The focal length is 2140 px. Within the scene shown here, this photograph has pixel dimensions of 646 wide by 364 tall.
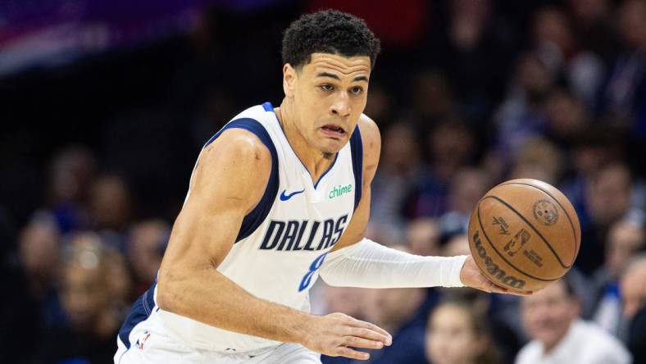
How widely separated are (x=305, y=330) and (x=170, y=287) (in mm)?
609

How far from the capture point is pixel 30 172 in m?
23.2

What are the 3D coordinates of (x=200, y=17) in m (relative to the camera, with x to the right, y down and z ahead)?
(-1.36, -1.82, 23.75)

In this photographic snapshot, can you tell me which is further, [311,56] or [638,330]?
[638,330]

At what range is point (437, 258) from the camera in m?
10.4

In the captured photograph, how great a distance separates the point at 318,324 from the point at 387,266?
2517mm

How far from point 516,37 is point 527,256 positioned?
12.3 metres

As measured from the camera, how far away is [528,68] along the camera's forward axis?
20.2m

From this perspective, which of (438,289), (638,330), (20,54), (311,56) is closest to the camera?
(311,56)

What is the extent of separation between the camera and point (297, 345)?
388 inches

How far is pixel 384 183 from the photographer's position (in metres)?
20.4

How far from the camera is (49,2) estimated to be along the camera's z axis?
21.4 meters

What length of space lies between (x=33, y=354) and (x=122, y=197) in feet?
14.9

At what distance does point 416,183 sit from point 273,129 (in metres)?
10.9

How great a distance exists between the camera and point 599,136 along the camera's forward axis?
18266 millimetres

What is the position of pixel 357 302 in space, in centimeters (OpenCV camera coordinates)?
(25, 88, 1566)

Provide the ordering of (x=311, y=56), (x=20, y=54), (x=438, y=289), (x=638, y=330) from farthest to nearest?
(x=20, y=54)
(x=438, y=289)
(x=638, y=330)
(x=311, y=56)

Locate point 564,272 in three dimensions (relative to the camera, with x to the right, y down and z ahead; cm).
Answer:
(109, 41, 966)

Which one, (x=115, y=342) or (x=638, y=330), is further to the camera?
(x=115, y=342)

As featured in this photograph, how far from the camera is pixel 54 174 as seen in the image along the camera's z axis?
75.9 feet

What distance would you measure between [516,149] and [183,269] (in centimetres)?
1146

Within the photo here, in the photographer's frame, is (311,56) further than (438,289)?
No

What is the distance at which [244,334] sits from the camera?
364 inches
